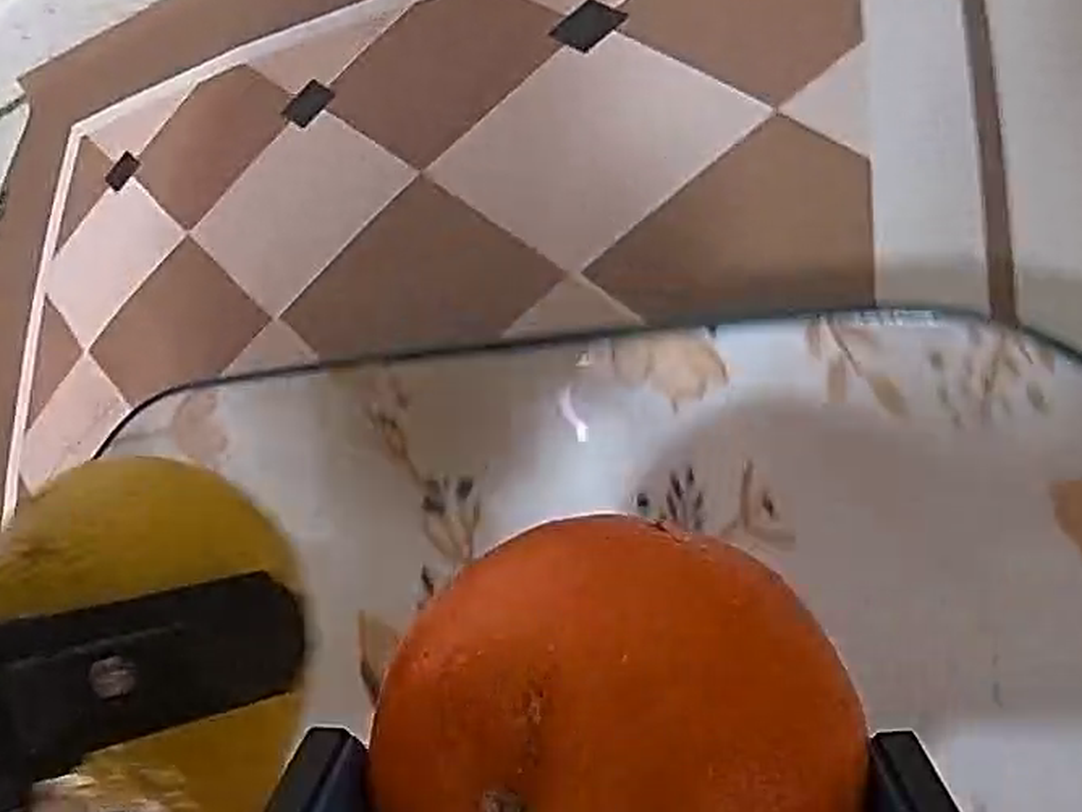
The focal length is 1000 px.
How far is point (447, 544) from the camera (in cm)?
18.9
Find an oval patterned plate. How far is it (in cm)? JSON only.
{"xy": [1040, 587], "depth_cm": 13.7}
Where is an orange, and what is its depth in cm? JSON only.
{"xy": [618, 733], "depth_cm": 9.3}
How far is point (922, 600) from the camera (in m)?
0.148
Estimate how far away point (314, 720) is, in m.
0.199
